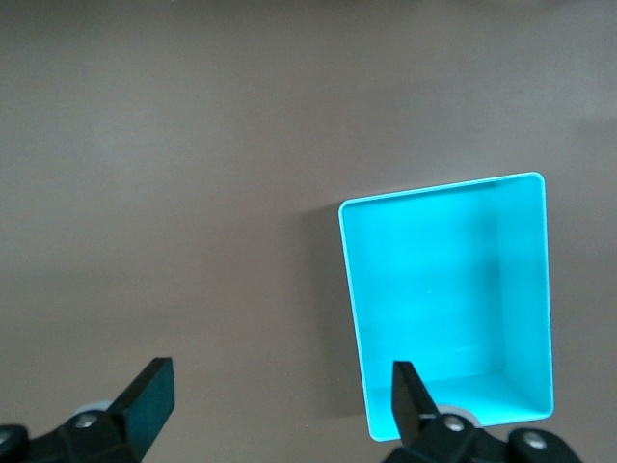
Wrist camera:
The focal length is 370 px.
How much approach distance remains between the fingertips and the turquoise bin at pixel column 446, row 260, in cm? Roughly 38.0 centimetres.
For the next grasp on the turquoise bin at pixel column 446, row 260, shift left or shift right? Right.
